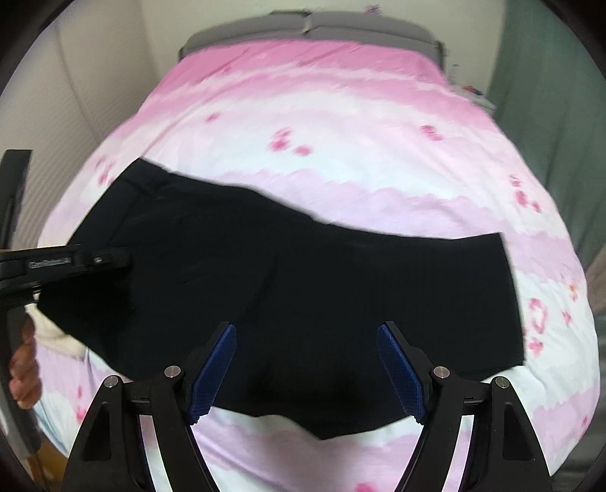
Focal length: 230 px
Find the distance between pixel column 260, row 301 and the camera. In inches, please. Just the number. Answer: 11.4
What's the camera's distance to pixel column 468, row 228? In inches, please. Just the number. Answer: 13.1
i need the depth for pixel column 283, row 177
In inches, please. Just the number. Answer: 14.9
Please tell me whether pixel column 294, row 141 or pixel column 194, row 224 is farther from the camera. Answer: pixel column 294, row 141
Could you estimate how far pixel column 342, row 228 is from the camera? In inches, please. Just the number. Answer: 13.3
Does the gap between the lens and pixel column 444, row 217 exceed 20 in? Answer: No.
